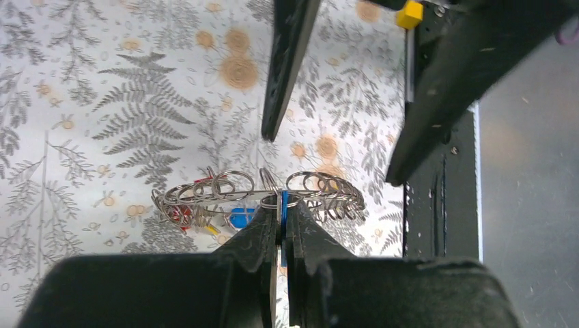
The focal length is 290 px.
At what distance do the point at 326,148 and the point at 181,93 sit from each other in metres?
0.18

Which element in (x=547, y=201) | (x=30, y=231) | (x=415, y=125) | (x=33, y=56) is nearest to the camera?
(x=415, y=125)

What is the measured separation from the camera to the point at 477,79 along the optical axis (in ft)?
0.30

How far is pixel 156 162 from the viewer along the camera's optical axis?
1.026ft

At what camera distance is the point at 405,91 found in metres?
0.42

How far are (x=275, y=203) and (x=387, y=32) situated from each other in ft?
1.31

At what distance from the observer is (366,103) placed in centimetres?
40.0

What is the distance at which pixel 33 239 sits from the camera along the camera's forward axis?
272 mm

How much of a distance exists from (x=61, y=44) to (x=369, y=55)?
0.37 meters

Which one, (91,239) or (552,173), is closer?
(91,239)

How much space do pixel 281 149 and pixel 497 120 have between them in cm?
36.0

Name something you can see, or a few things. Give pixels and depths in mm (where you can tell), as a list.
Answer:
- blue key (283, 213): 115 mm
- keyring (267, 179)

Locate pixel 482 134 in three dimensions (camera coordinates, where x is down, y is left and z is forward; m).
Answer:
(-0.050, -0.295, 0.449)

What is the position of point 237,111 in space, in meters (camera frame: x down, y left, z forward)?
(-0.066, 0.063, 0.347)

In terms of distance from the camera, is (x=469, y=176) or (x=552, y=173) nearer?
(x=469, y=176)

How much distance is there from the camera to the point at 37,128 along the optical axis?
0.29 metres

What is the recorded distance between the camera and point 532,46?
8.3 centimetres

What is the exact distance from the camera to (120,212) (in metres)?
0.30
